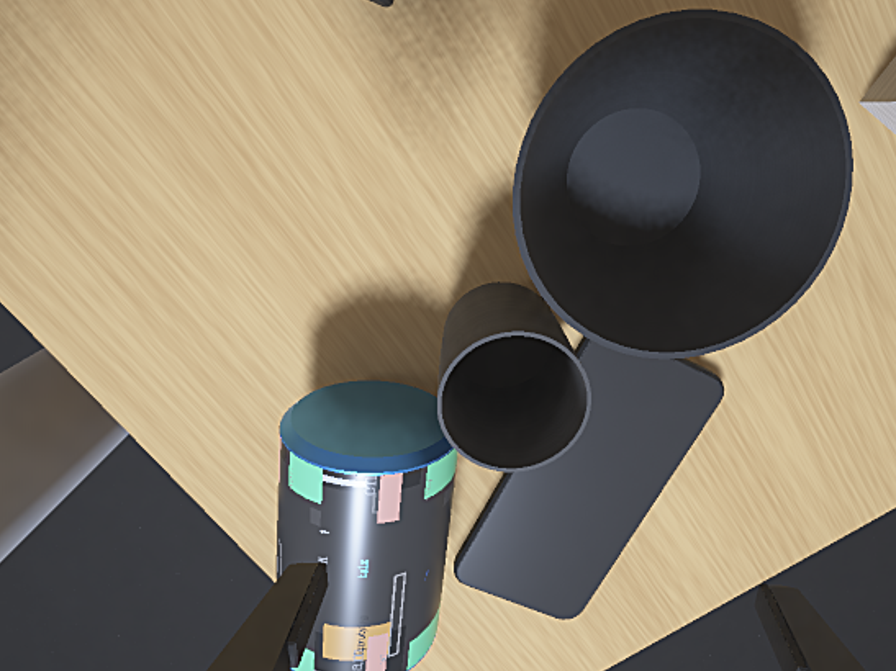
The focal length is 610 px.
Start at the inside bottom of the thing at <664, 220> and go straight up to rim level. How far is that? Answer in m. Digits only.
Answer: 0.062
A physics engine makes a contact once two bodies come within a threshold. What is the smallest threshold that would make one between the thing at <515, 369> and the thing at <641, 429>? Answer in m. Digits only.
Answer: 0.008
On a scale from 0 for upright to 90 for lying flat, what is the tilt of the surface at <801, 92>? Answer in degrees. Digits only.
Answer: 16
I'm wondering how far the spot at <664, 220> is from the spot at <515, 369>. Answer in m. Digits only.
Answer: 0.098
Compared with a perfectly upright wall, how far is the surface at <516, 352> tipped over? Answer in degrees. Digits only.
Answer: 90
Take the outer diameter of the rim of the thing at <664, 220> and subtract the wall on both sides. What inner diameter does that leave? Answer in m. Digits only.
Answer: 0.114
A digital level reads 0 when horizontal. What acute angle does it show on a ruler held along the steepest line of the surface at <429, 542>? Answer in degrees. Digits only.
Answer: 51
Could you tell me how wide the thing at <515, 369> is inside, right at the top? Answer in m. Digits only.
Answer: 0.054
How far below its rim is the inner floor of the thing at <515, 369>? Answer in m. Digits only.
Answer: 0.068
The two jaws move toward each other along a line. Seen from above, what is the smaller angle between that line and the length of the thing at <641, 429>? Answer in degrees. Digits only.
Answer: 65
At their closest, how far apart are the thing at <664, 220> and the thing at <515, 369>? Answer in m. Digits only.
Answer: 0.006
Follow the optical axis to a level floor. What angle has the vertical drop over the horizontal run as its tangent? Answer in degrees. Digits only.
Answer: 69
